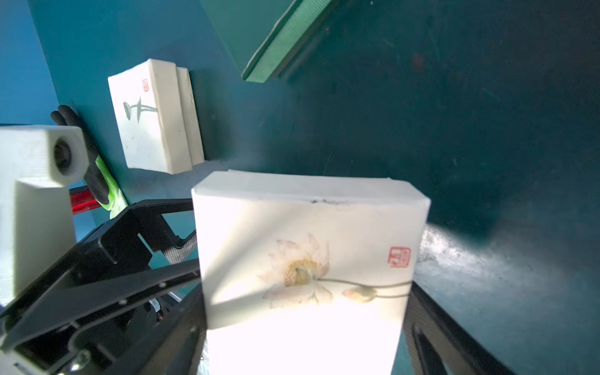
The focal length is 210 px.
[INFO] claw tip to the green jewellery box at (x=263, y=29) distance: 12.4 centimeters
